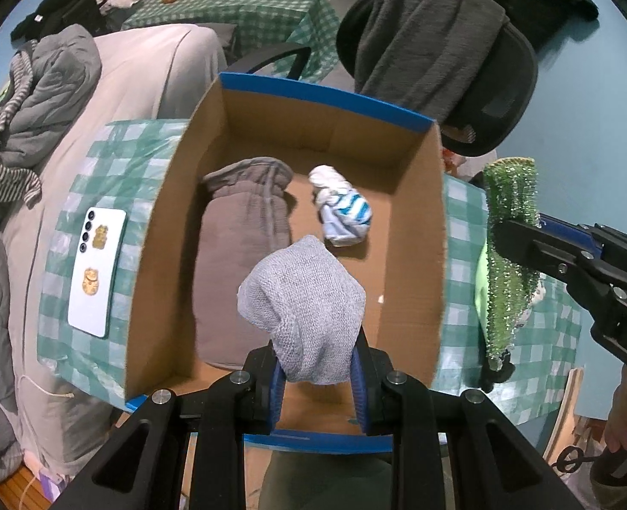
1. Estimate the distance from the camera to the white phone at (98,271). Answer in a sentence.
The estimated depth of the white phone at (98,271) from the camera is 0.243m.
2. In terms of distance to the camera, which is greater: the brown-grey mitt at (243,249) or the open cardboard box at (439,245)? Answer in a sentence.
Between the open cardboard box at (439,245) and the brown-grey mitt at (243,249), the one that lies farther from the camera is the brown-grey mitt.
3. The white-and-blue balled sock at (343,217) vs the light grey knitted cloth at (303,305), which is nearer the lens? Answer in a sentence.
Depth-wise, of the white-and-blue balled sock at (343,217) and the light grey knitted cloth at (303,305), the nearer is the light grey knitted cloth.
